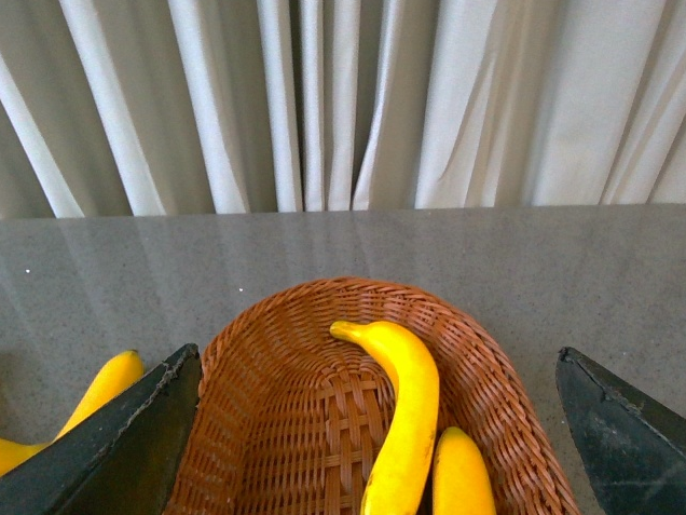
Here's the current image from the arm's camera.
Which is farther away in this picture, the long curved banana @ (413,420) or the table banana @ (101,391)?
The table banana
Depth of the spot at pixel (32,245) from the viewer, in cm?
~60.6 cm
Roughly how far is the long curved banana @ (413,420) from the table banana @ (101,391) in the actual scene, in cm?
~24.2 cm
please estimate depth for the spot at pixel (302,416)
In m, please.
~0.339 m
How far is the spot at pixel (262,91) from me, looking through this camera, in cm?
~59.6 cm
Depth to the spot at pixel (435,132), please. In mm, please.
~587 mm
